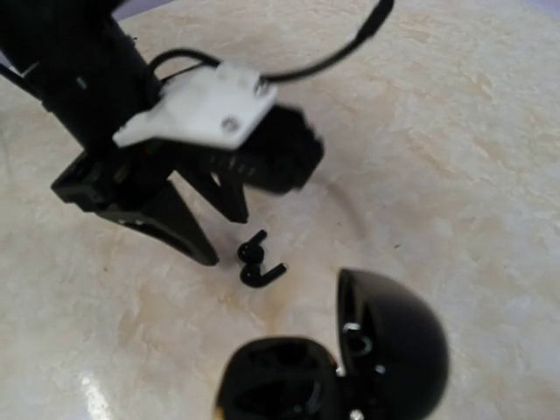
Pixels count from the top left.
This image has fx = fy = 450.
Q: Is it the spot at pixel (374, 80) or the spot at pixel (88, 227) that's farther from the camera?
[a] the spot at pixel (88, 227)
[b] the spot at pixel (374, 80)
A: [b] the spot at pixel (374, 80)
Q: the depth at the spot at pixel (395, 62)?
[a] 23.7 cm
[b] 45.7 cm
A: [b] 45.7 cm
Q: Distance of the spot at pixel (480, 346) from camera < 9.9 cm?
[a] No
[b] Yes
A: [a] No
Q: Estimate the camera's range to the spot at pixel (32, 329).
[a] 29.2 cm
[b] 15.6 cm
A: [a] 29.2 cm
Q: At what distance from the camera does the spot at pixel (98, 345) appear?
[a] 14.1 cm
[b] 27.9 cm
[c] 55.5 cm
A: [b] 27.9 cm
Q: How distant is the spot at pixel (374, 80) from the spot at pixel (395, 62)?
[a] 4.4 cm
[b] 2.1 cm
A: [a] 4.4 cm
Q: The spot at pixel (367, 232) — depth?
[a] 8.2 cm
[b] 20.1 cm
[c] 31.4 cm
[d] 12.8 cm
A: [c] 31.4 cm
